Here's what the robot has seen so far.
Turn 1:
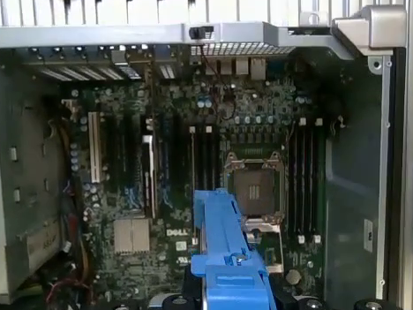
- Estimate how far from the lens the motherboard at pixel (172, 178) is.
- 445 millimeters
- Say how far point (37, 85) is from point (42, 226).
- 151 millimeters
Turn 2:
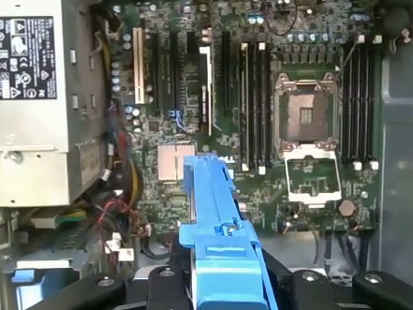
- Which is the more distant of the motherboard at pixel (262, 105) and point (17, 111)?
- The motherboard at pixel (262, 105)
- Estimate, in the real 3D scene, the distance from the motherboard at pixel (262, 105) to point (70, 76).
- 231 millimeters
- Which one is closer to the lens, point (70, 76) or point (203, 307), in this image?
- Point (203, 307)
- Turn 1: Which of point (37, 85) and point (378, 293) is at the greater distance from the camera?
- Point (37, 85)
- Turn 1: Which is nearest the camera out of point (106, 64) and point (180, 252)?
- Point (106, 64)
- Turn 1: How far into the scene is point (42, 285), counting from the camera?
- 390 millimeters
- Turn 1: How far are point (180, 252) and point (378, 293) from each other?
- 236 millimeters
